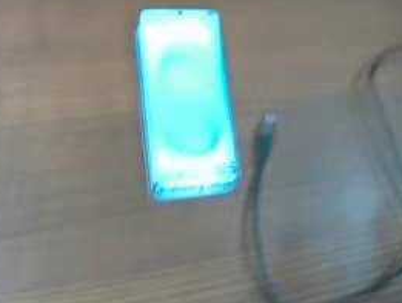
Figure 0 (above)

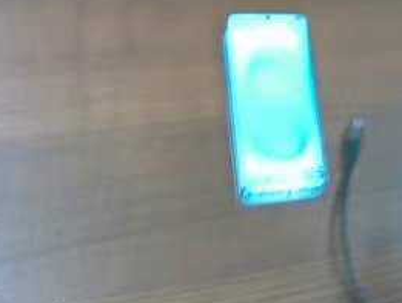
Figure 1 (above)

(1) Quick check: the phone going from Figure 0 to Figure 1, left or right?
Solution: right
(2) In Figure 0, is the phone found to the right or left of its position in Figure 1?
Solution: left
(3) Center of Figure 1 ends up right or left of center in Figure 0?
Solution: left
